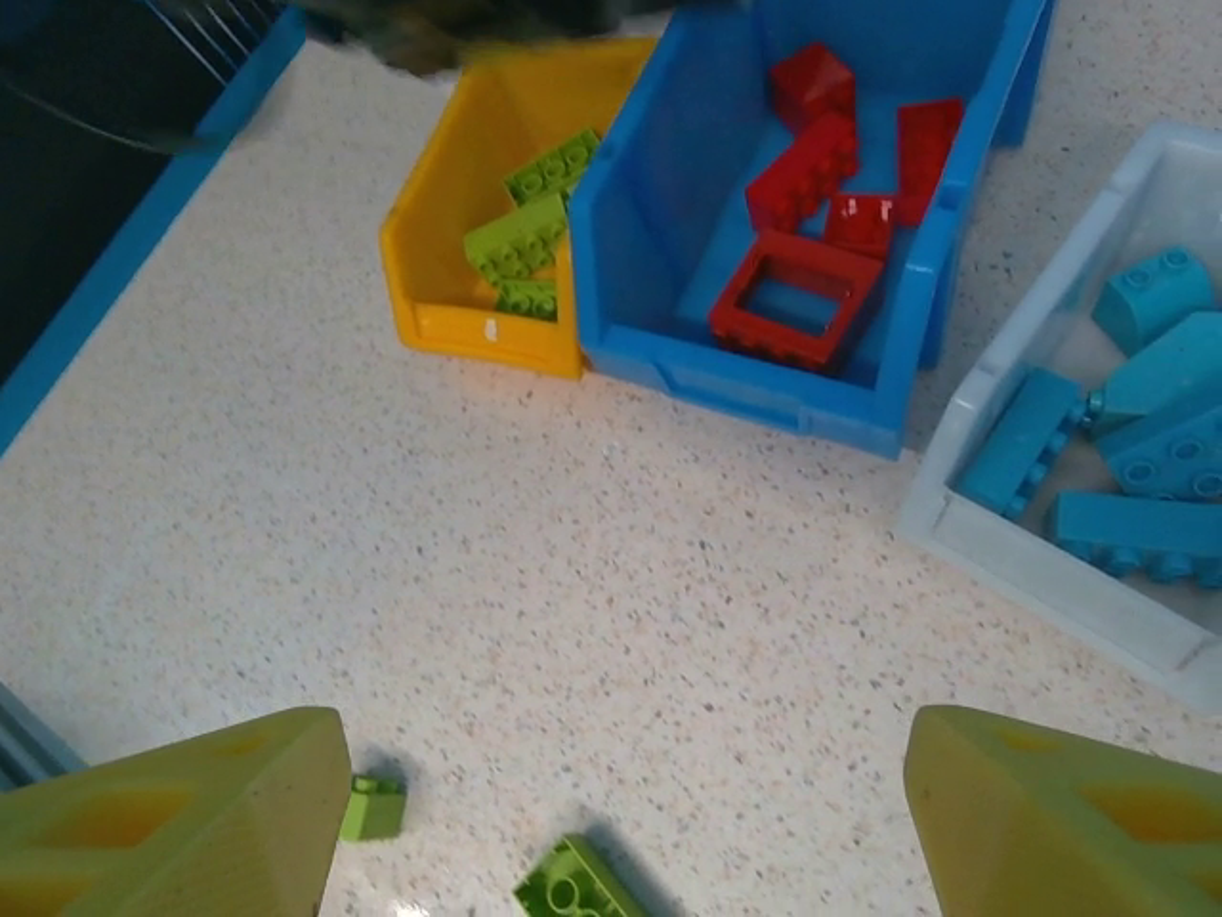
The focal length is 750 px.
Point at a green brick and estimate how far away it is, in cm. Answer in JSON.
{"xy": [510, 247], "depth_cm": 43.0}
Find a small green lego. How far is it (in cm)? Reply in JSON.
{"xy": [379, 801], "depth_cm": 33.5}
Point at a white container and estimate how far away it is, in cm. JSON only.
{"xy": [1159, 201], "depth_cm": 29.8}
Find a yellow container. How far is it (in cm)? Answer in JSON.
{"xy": [520, 104], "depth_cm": 45.3}
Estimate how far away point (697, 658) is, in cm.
33.7
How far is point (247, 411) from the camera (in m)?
0.490
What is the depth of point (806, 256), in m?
0.361
